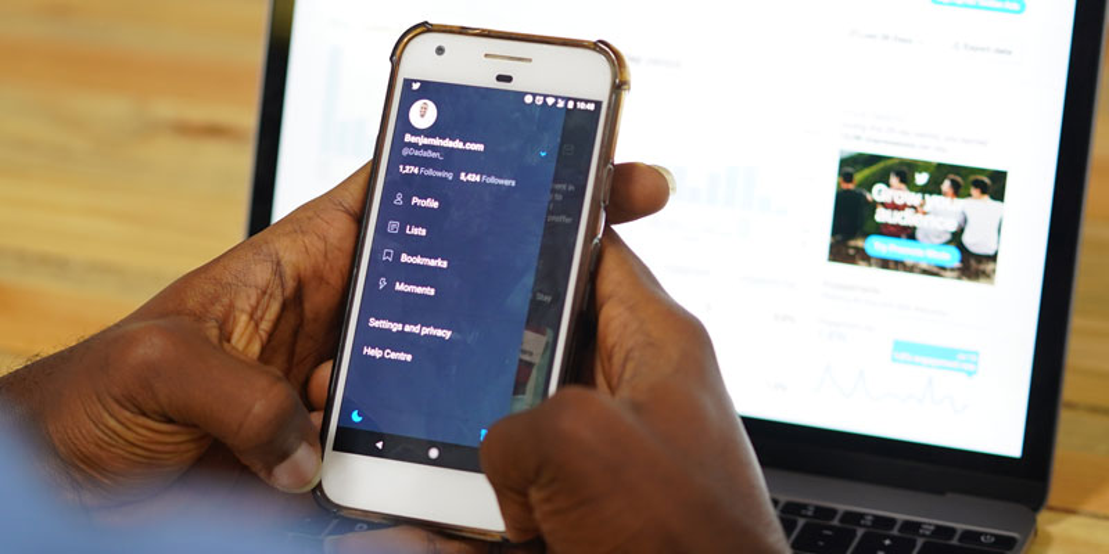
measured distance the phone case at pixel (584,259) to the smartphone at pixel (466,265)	1.4in
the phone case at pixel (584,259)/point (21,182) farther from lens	point (21,182)
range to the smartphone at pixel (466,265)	17.8in
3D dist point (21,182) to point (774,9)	12.5in
